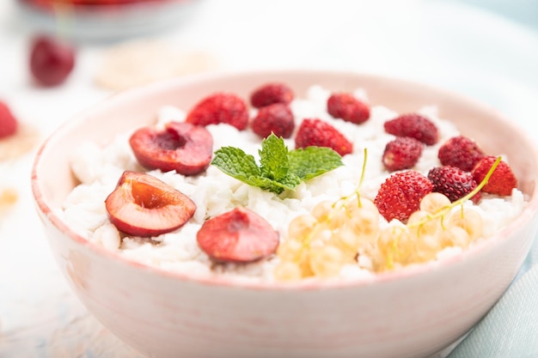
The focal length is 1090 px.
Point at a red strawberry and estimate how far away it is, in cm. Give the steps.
Position in the image: (220, 111)
Edges: (188, 112), (247, 111)
Span in the image = √((247 − 188)² + (112 − 111)²) = 59 px
Actual span ≈ 1.7 cm
Depth = focal length × actual span / span in the image = 1090 × 1.7 / 59 = 31.4 cm
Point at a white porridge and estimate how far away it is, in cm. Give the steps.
Position in the image: (247, 196)
Edges: (61, 213), (515, 189)
Span in the image = √((515 − 61)² + (213 − 189)²) = 455 px
Actual span ≈ 11.6 cm
Depth = focal length × actual span / span in the image = 1090 × 11.6 / 455 = 27.8 cm
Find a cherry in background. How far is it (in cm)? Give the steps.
Position in the image: (51, 60)
Edges: (46, 34), (55, 85)
Span in the image = √((55 − 46)² + (85 − 34)²) = 52 px
Actual span ≈ 2.2 cm
Depth = focal length × actual span / span in the image = 1090 × 2.2 / 52 = 46.1 cm
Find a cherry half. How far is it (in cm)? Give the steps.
Position in the image: (147, 206)
Edges: (106, 199), (193, 213)
Span in the image = √((193 − 106)² + (213 − 199)²) = 88 px
Actual span ≈ 2.2 cm
Depth = focal length × actual span / span in the image = 1090 × 2.2 / 88 = 27.2 cm
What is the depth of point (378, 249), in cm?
25.2
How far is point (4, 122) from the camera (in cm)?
42.0
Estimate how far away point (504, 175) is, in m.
0.280
